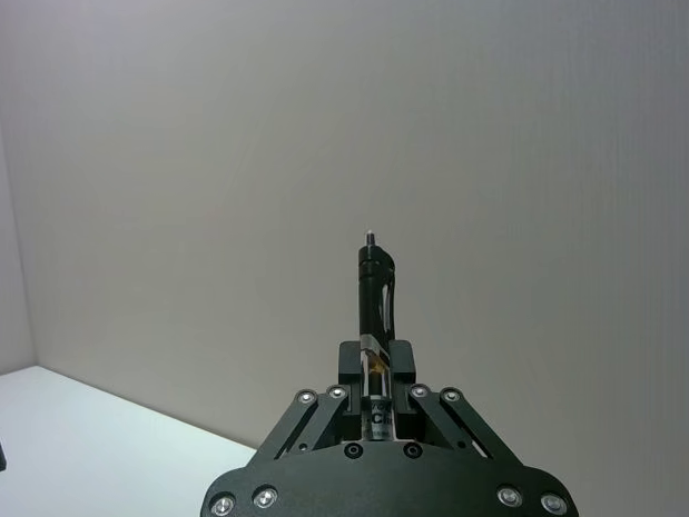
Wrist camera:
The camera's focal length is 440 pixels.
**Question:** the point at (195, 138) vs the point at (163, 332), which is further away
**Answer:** the point at (163, 332)

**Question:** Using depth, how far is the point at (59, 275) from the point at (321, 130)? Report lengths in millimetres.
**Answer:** 544 millimetres

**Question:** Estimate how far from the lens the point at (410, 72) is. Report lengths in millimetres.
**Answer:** 301 millimetres

